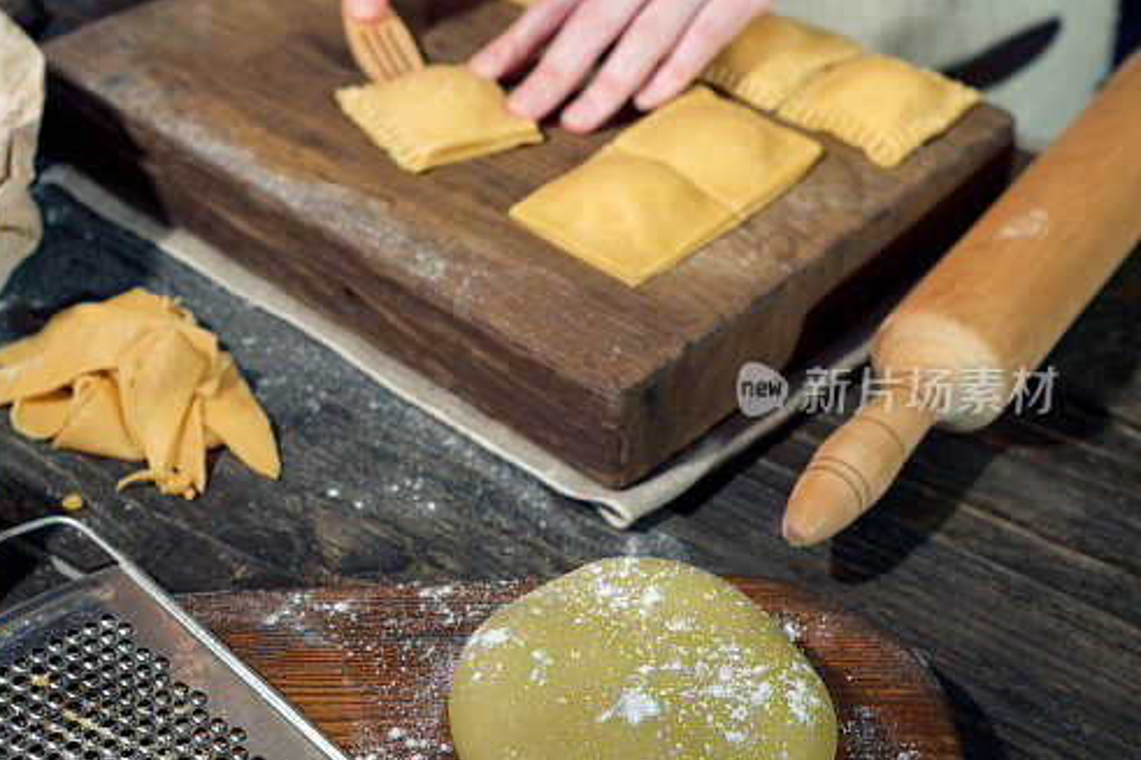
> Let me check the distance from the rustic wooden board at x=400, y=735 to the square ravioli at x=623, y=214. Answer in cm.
about 24.4 cm
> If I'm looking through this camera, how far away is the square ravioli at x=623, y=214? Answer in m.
about 0.800 m
